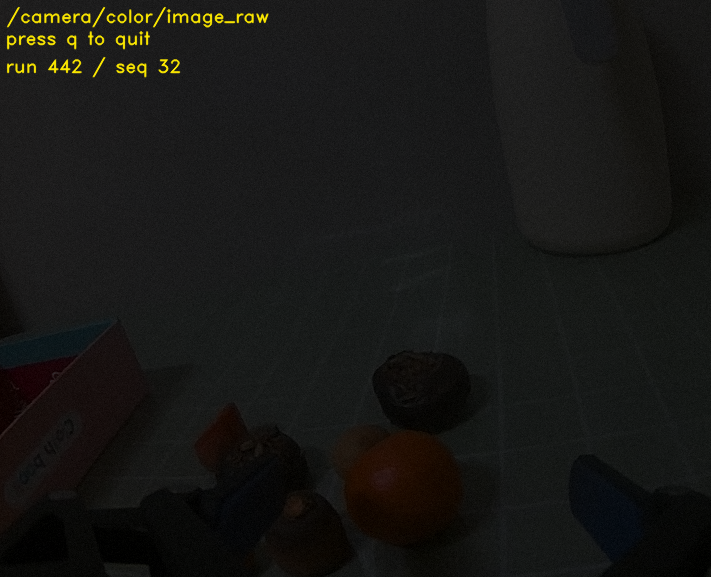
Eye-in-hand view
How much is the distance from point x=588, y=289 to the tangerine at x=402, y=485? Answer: 0.224 m
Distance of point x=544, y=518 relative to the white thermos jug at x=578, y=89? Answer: 0.281 m
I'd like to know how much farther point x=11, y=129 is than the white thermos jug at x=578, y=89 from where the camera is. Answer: 0.298 m
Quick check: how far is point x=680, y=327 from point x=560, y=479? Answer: 0.132 m
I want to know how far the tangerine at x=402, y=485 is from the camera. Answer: 0.173 m
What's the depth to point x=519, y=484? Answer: 0.200 m
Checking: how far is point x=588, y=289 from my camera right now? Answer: 0.337 m
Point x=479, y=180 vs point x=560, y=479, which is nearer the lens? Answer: Point x=560, y=479
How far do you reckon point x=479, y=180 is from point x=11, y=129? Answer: 0.621 m
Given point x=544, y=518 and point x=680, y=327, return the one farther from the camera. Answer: Point x=680, y=327
